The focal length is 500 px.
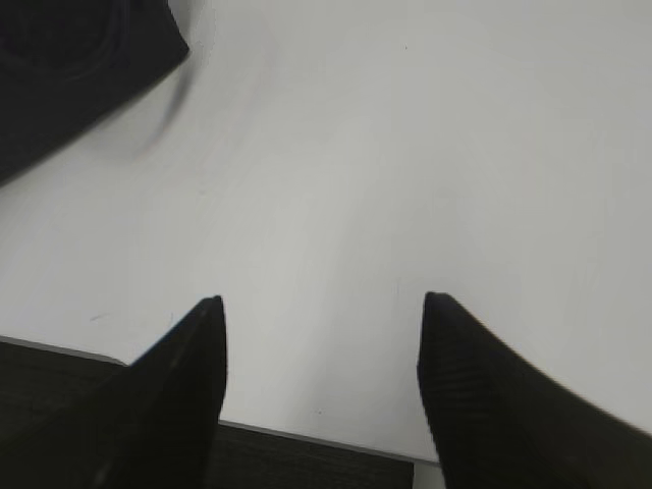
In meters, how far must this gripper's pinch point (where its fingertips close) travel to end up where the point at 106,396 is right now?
0.055

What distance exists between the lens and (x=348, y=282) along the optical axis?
380 mm

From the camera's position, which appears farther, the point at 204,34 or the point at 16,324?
the point at 204,34

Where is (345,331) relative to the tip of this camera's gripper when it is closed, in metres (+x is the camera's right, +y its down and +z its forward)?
(0.014, 0.051, 0.238)

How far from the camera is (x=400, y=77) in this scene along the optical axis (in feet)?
1.641

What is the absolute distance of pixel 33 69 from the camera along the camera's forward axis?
0.372 meters

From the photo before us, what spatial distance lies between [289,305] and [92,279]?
0.150 m

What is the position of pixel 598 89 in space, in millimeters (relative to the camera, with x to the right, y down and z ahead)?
(266, -135, 497)

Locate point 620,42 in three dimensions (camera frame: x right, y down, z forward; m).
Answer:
(0.312, -0.196, 0.538)

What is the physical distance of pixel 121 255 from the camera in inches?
15.30

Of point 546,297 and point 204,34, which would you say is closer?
point 546,297

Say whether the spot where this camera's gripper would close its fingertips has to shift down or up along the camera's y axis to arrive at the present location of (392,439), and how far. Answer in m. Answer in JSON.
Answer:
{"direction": "down", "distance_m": 0.111}

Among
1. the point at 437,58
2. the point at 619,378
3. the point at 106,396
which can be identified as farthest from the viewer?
the point at 437,58

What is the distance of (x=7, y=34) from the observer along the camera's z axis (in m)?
0.342

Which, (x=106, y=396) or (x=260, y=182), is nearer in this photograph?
(x=106, y=396)

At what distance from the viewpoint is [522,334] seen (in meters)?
0.361

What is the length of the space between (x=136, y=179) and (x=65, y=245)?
76 mm

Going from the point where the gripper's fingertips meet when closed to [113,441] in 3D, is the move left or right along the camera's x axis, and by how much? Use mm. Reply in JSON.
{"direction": "left", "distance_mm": 27}

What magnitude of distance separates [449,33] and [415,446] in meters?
0.418

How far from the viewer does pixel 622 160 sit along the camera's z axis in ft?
1.472

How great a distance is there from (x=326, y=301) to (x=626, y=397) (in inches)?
8.37

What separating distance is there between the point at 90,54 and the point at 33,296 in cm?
19.2

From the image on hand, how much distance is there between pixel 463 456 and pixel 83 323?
33.4 centimetres

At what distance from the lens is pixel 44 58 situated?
1.223ft

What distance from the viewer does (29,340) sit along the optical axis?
0.352m

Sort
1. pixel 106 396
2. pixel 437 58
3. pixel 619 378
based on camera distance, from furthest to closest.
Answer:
pixel 437 58 > pixel 619 378 > pixel 106 396

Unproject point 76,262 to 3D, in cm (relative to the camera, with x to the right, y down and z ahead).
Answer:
(-19.2, 2.8, 38.5)
